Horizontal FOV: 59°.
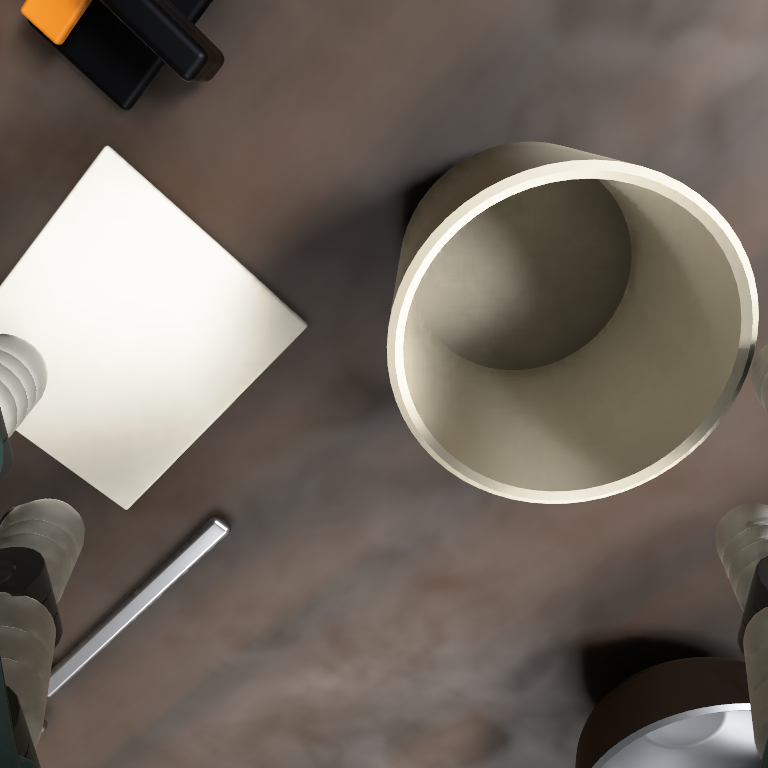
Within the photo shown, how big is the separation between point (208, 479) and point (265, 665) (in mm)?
81

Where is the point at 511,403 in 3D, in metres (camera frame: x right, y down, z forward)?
(0.033, 0.005, 0.173)

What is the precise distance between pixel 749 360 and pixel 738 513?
0.03 metres

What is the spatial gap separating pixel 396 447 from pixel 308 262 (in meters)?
0.06

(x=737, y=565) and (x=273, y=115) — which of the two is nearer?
(x=737, y=565)

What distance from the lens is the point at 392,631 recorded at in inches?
9.48

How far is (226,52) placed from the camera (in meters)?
0.17

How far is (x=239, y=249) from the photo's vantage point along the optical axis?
186 mm

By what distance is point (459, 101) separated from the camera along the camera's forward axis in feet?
0.55

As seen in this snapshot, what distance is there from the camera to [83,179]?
17.7cm

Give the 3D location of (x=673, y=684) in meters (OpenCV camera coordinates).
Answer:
(0.090, 0.093, 0.210)

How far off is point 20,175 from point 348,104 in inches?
3.51

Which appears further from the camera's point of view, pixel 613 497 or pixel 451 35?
pixel 613 497

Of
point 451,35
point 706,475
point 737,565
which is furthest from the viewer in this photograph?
point 706,475

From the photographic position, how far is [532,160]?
12.3 cm

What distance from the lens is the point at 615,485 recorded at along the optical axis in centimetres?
13.7

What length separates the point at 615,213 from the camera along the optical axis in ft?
0.57

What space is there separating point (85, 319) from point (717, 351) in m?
0.16

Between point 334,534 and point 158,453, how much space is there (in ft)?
0.20

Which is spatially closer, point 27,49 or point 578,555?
point 27,49

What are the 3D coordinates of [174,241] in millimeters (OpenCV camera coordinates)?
(-57, -39, 183)

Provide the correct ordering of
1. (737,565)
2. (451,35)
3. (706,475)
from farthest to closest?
(706,475), (451,35), (737,565)

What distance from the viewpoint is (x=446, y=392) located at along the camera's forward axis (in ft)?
0.53
